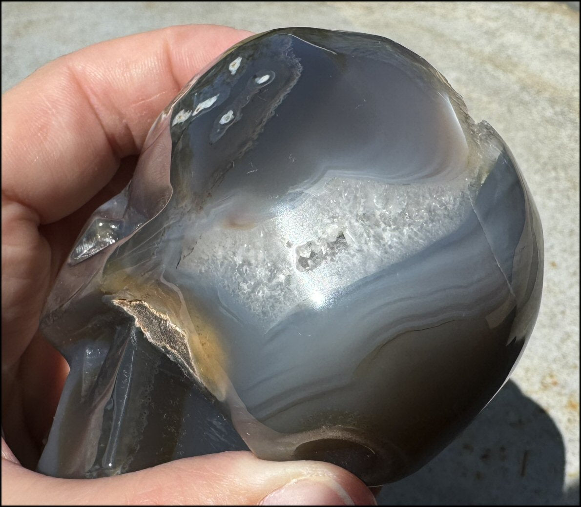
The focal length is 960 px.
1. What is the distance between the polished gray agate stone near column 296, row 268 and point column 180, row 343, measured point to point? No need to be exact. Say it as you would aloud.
One inch.
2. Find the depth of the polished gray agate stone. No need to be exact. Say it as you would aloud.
Six inches.
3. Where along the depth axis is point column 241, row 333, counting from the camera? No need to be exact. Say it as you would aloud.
Six inches.
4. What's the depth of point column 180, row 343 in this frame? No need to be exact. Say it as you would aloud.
Six inches.
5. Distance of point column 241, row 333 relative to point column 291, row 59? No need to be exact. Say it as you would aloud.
Two inches.
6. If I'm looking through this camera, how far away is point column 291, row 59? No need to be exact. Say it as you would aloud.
Six inches.
